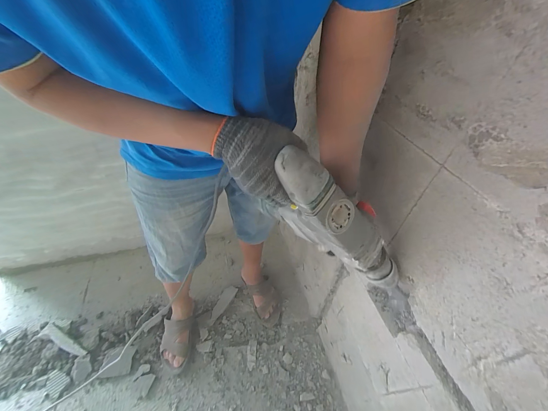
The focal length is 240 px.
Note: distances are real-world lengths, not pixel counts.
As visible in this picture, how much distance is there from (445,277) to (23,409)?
1.182 meters

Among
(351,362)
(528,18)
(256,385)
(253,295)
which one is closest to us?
(528,18)

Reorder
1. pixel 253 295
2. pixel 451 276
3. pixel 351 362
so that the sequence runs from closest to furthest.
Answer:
pixel 451 276
pixel 351 362
pixel 253 295

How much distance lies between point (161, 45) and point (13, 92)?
0.676 feet

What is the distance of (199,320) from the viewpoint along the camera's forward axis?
948mm

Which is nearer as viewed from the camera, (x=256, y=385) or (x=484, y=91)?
(x=484, y=91)

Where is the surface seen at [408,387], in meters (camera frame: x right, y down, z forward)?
(0.265, 0.358, 0.484)

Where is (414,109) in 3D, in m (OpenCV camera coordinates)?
(0.216, -0.147, 0.374)

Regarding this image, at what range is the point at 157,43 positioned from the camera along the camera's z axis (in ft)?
0.580

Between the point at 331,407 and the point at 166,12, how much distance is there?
1038 mm

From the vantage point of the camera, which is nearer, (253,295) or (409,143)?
(409,143)

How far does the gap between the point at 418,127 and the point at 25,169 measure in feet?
3.291

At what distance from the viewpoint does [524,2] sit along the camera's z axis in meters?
0.235

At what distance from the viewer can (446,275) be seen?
1.197 feet

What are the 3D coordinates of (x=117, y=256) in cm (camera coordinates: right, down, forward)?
(-71.5, 23.0, 109.0)

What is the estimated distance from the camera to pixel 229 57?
0.626 ft

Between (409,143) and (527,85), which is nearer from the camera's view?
(527,85)

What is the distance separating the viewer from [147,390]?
78.9 cm

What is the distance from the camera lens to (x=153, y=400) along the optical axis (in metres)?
0.773

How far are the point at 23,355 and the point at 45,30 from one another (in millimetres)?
1134

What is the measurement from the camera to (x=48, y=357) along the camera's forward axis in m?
0.812

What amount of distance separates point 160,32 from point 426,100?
1.154 feet

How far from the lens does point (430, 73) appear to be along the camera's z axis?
33.9 centimetres
